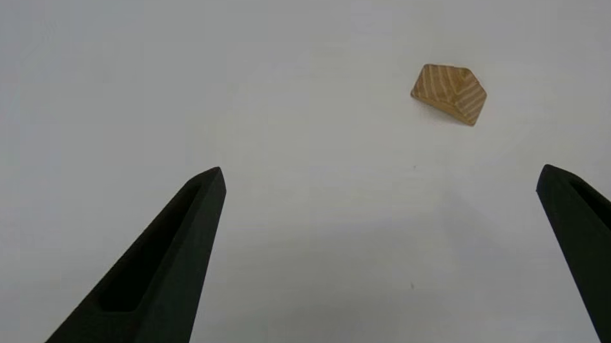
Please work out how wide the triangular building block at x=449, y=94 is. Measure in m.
Approx. 0.031 meters
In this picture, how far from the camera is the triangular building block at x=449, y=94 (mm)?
Approx. 266 millimeters
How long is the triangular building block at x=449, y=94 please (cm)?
Approx. 4.8 centimeters
